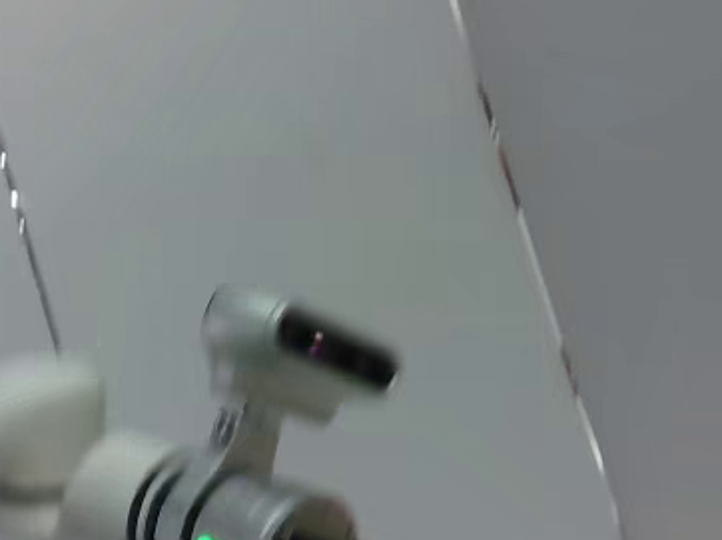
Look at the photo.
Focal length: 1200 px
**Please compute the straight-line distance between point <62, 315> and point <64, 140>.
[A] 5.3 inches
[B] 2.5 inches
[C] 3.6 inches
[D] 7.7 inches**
[A]

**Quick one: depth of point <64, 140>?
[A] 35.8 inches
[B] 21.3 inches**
[A]

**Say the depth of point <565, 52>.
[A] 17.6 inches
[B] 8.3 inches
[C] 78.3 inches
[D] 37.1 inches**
[D]

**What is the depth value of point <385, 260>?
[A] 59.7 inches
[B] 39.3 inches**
[B]

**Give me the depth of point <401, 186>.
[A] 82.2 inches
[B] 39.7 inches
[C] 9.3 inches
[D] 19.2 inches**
[B]

